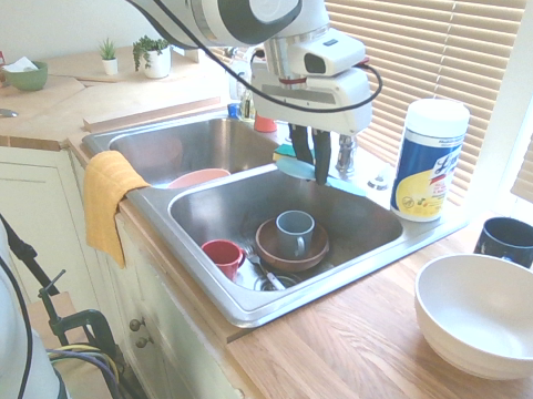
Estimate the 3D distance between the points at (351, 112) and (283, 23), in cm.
12.8
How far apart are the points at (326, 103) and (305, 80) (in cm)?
4.0
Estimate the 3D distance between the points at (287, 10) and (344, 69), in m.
0.093
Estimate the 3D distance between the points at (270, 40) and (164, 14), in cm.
12.7
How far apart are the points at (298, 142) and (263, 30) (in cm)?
20.7
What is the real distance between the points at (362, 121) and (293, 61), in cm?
11.1
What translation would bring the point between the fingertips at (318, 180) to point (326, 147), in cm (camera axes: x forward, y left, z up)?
-5.1, -0.4, 3.8
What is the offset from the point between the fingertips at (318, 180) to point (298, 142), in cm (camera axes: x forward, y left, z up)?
-2.9, 3.3, 5.1
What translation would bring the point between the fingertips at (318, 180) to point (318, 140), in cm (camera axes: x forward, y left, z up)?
-6.4, 0.9, 4.6
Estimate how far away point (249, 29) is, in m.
0.448
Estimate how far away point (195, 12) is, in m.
0.461
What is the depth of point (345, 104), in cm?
52.7
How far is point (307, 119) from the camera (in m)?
0.591
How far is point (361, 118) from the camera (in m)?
0.530
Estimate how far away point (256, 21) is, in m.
0.442
